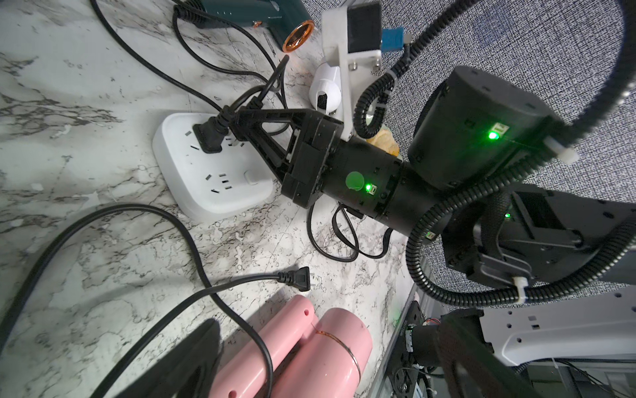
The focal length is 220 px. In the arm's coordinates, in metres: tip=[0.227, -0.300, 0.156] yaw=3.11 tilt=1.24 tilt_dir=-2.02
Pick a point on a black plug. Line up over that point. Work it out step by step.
Black plug: at (294, 278)
Where the gripper would land: (186, 342)
Offset right in the image ≈ 0.094 m
Offset up in the image ≈ 0.063 m
Image right, in the arm's axes = (cos(yaw), sin(yaw)) = (cos(3.11), sin(3.11)) = (-1.000, 0.032)
Image up, in the arm's axes = (-sin(yaw), cos(yaw)) = (-0.032, -1.000)
Move = offset right × image right + offset up × image up = 0.094 × (-1.000, 0.032) + 0.063 × (-0.032, -1.000) = (-0.096, -0.060) m
Goal = tip + move = (0.227, -0.300) + (-0.096, -0.060) = (0.131, -0.360) m
Distance to move = √((-0.096)² + (-0.060)²) = 0.113 m
Lined up to begin with (within 0.02 m)? 0.113 ≥ 0.02, so no
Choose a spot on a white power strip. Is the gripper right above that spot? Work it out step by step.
White power strip: at (217, 184)
Where the gripper would land: (186, 342)
Offset right in the image ≈ -0.023 m (measured in the arm's xy plane; from this camera angle, the point appears right of the landing spot)
Offset up in the image ≈ 0.116 m
Image right, in the arm's axes = (cos(yaw), sin(yaw)) = (cos(3.11), sin(3.11)) = (-1.000, 0.032)
Image up, in the arm's axes = (-sin(yaw), cos(yaw)) = (-0.032, -1.000)
Move = offset right × image right + offset up × image up = -0.023 × (-1.000, 0.032) + 0.116 × (-0.032, -1.000) = (0.019, -0.117) m
Goal = tip + move = (0.227, -0.300) + (0.019, -0.117) = (0.246, -0.417) m
Distance to move = √(0.019² + (-0.117)²) = 0.119 m
Lined up (within 0.02 m)? 0.119 ≥ 0.02, so no
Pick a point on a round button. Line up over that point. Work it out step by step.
Round button: at (354, 181)
Where the gripper would land: (186, 342)
Offset right in the image ≈ 0.035 m
Offset up in the image ≈ 0.095 m
Image right, in the arm's axes = (cos(yaw), sin(yaw)) = (cos(3.11), sin(3.11)) = (-1.000, 0.032)
Image up, in the arm's axes = (-sin(yaw), cos(yaw)) = (-0.032, -1.000)
Move = offset right × image right + offset up × image up = 0.035 × (-1.000, 0.032) + 0.095 × (-0.032, -1.000) = (-0.038, -0.094) m
Goal = tip + move = (0.227, -0.300) + (-0.038, -0.094) = (0.189, -0.394) m
Distance to move = √((-0.038)² + (-0.094)²) = 0.101 m
Lined up to begin with (within 0.02 m)? 0.101 ≥ 0.02, so no
